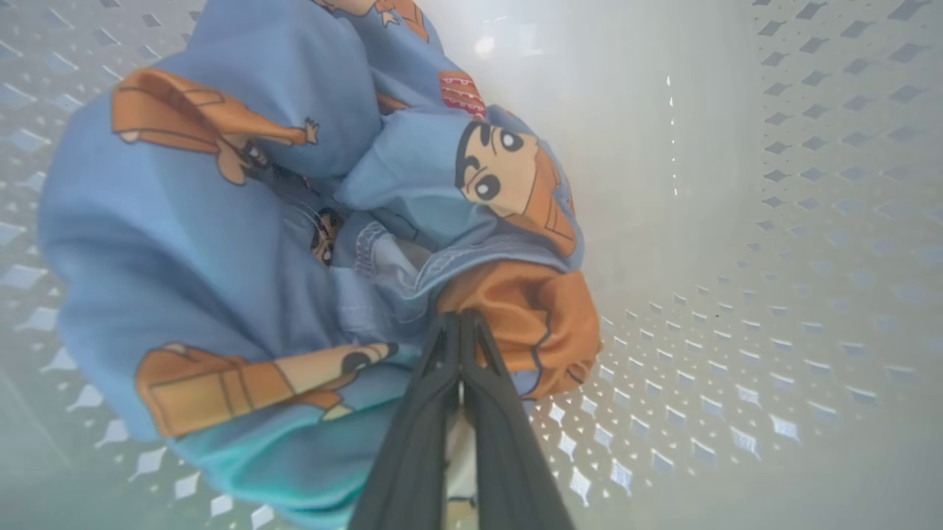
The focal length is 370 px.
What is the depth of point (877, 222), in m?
0.115
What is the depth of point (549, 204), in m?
0.100
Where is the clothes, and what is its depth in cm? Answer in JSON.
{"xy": [222, 244], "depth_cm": 8.4}
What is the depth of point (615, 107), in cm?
15.9
